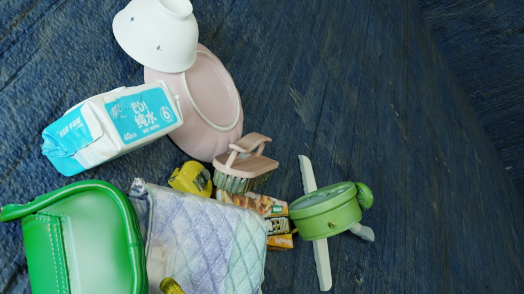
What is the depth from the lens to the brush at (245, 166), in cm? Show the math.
Edges: (212, 162), (278, 162)
True span parallel to the image plane ≈ 8.9 cm
Span in the image = 278 − 212 = 66 px
Focal length ≈ 490 px
Distance = focal length × true span ÷ span in the image = 490 × 8.9 ÷ 66 = 66.1 cm
